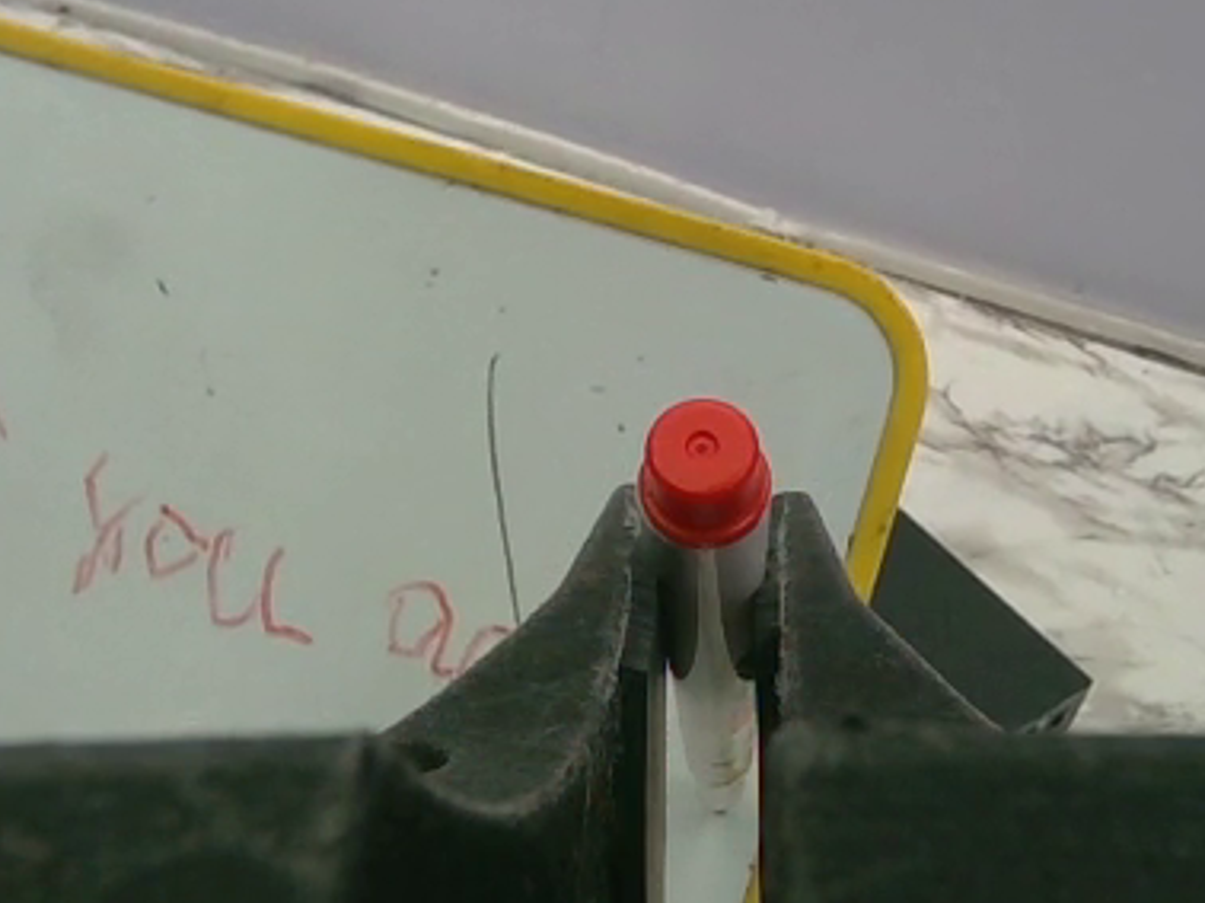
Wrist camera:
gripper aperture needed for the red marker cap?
10 millimetres

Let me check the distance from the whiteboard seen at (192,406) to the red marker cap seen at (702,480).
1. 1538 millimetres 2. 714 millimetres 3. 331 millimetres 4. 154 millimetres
4

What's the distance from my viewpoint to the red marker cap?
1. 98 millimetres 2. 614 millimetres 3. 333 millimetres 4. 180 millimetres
1

